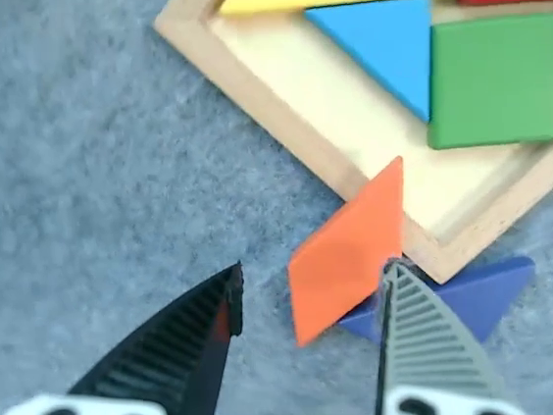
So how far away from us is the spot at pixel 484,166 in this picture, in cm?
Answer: 13.8 centimeters
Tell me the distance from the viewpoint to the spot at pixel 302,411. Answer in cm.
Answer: 17.1 centimeters
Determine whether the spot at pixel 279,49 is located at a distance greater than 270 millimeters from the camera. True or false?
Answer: false
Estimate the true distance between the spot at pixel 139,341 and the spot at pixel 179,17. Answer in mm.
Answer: 90 millimeters
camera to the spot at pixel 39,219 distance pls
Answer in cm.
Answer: 15.7 centimeters
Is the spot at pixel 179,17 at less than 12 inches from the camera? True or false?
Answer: true
